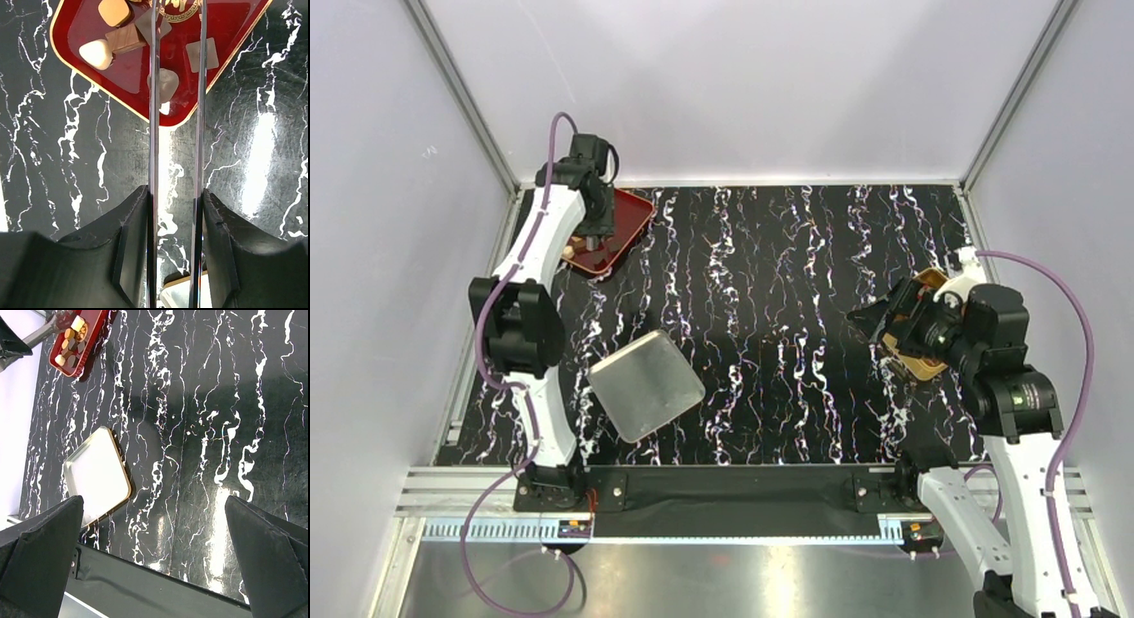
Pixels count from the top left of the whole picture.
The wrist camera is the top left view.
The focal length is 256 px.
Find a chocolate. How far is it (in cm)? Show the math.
Location: (96, 54)
Endpoints: (85, 60), (110, 49)
Apparent size = √((110 − 85)² + (60 − 49)²) = 27 px
True size ≈ 2.9 cm
Depth = focal length × true size ÷ apparent size = 256 × 2.9 ÷ 27 = 27.5 cm
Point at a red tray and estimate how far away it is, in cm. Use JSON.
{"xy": [237, 25], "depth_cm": 24.6}
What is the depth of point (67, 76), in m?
0.289
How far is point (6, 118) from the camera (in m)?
0.317
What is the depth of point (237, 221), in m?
0.092
